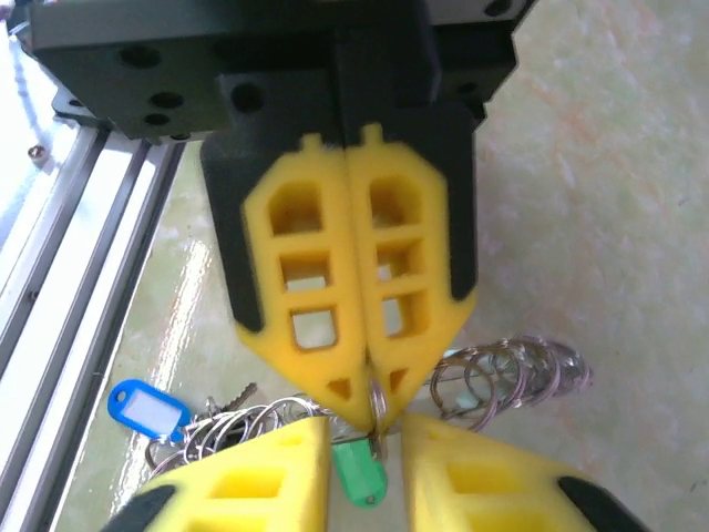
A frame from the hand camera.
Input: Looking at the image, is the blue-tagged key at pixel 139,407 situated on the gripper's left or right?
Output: left
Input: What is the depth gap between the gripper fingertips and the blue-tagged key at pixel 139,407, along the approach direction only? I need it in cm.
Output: 10.5 centimeters
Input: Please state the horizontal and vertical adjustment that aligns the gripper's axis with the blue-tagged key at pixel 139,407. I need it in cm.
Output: left 11.8 centimeters, down 9.0 centimeters
